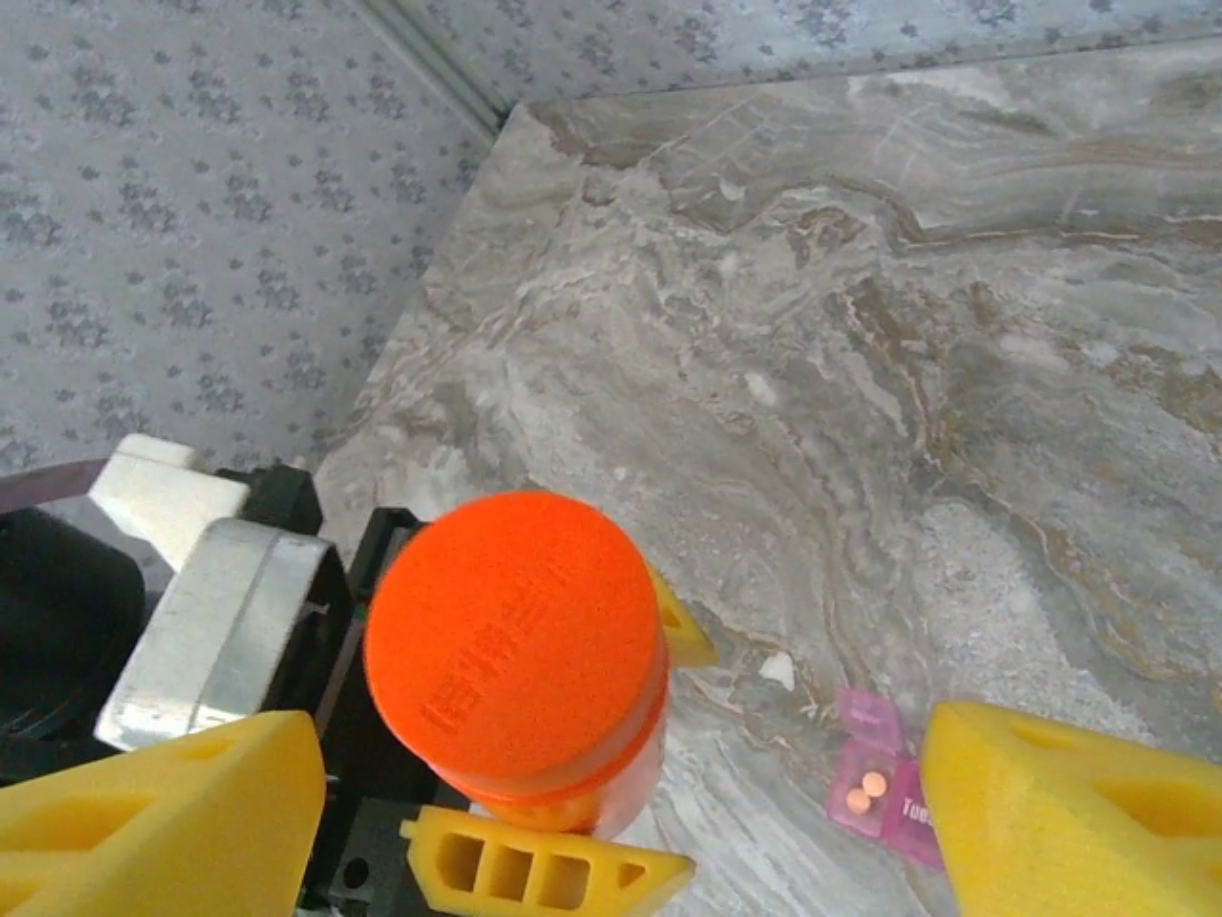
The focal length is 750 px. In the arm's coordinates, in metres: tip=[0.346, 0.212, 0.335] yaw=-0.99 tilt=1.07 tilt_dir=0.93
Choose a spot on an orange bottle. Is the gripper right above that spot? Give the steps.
Orange bottle: pixel (520, 660)
Spot straight below the gripper: (1012, 837)
Gap right in the picture ≈ -0.026 m
Gap up in the picture ≈ 0.016 m
Picture right, in the arm's axes = (cos(yaw), sin(yaw)) = (cos(-0.99), sin(-0.99)) = (0.549, -0.836)
Picture up, in the arm's axes = (-sin(yaw), cos(yaw)) = (0.836, 0.549)
Move = gap right × picture right + gap up × picture up = -0.026 × (0.549, -0.836) + 0.016 × (0.836, 0.549) = (-0.001, 0.031) m
Target = tip + move = (0.346, 0.212) + (-0.001, 0.031) = (0.345, 0.243) m
Length of the move = √((-0.001)² + 0.031²) = 0.031 m
Lined up (within 0.02 m)? 0.031 ≥ 0.02, so no
